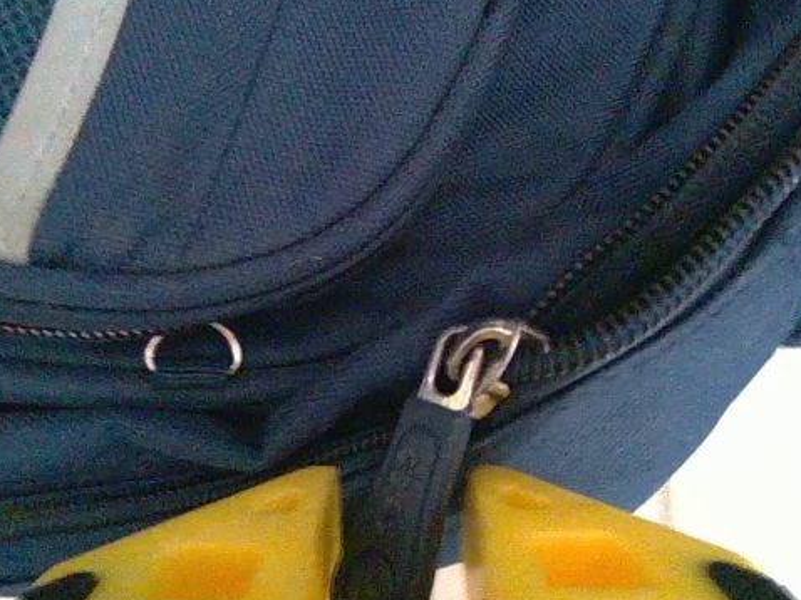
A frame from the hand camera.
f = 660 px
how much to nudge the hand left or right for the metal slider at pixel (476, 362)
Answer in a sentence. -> With respect to the gripper tips, the lateral displacement of the metal slider at pixel (476, 362) is 10 mm right.
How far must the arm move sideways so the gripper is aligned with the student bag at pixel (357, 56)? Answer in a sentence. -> The arm's lateral step to align the jaws with the student bag at pixel (357, 56) is 6 mm left.
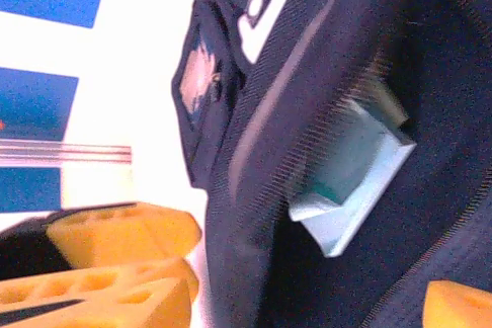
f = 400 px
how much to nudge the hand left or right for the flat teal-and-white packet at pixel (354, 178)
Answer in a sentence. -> With respect to the gripper tips, the lateral displacement of the flat teal-and-white packet at pixel (354, 178) is 23 mm right.
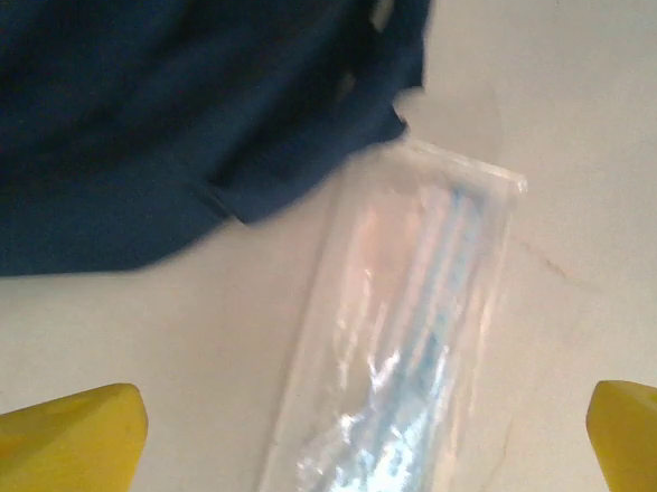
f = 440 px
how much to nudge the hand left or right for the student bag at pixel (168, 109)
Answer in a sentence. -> With respect to the gripper tips, the lateral displacement of the student bag at pixel (168, 109) is 61 mm left.
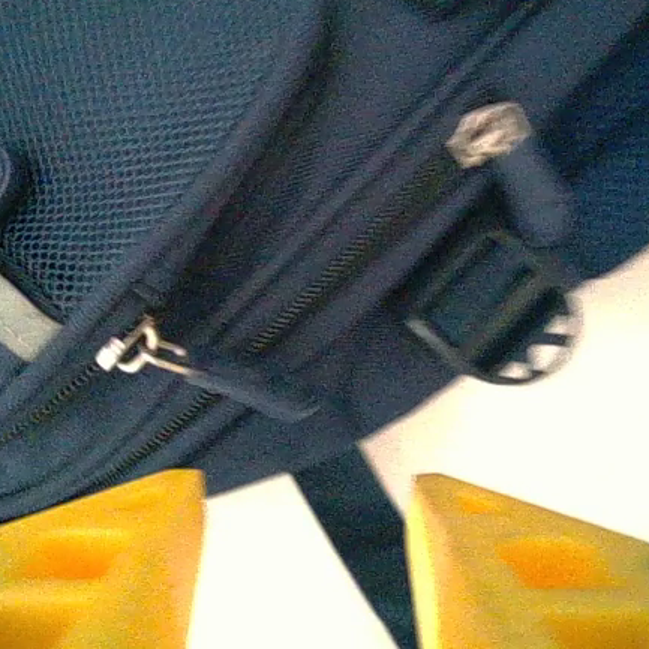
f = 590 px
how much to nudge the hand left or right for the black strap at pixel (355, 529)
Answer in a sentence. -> With respect to the gripper tips, the lateral displacement of the black strap at pixel (355, 529) is 16 mm right.
